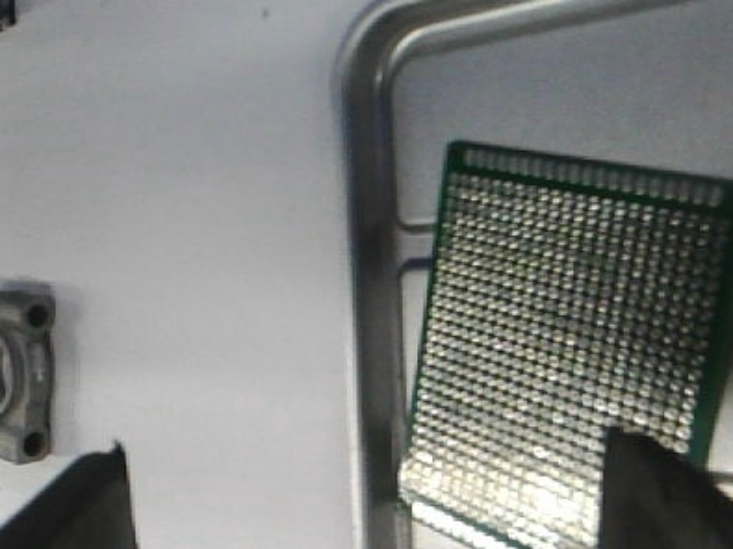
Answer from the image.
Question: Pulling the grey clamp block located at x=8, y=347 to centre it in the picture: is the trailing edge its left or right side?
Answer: left

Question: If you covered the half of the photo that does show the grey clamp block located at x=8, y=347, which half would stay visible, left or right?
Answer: right

